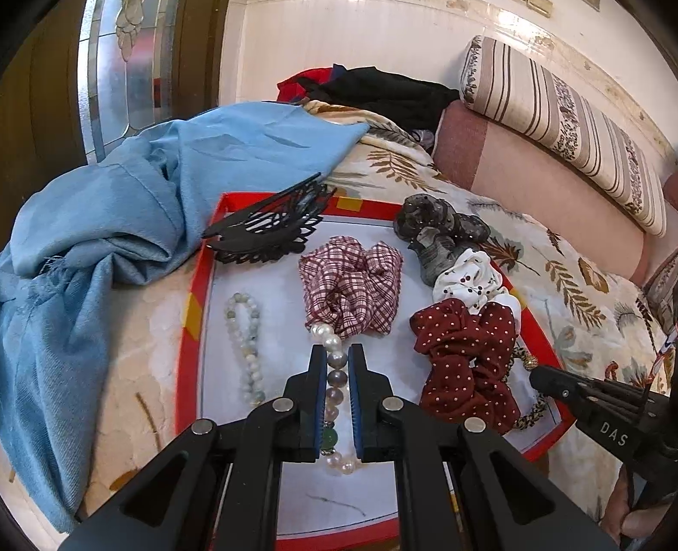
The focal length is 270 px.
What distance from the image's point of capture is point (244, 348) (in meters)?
0.147

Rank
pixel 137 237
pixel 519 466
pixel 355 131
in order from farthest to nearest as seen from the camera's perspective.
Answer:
pixel 355 131
pixel 137 237
pixel 519 466

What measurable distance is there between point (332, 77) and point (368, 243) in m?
0.669

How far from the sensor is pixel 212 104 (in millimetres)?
810

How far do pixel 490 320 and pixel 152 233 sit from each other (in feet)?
0.783

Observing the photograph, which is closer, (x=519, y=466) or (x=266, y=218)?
(x=519, y=466)

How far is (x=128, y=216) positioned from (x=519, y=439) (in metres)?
0.332

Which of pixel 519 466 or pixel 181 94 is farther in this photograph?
pixel 181 94

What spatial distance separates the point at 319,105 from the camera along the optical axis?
0.563 m

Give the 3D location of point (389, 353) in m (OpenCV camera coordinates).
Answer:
(0.034, 0.051, 0.167)

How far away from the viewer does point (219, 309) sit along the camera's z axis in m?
0.162

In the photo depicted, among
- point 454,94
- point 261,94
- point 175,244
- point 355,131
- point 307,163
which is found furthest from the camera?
point 261,94

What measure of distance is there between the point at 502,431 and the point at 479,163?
560 mm

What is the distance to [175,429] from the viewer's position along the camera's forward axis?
3.38 inches

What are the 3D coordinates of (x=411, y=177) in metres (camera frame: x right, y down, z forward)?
(0.128, -0.175, 0.438)

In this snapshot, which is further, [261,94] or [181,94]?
[261,94]

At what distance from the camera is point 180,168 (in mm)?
238

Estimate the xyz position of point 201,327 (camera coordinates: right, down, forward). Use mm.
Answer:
(-84, 31, 144)

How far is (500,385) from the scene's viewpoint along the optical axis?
12.5 centimetres

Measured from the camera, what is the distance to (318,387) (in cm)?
8.8

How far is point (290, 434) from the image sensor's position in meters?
0.067

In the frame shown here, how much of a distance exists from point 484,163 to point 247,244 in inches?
21.83

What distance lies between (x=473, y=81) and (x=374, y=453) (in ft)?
2.082
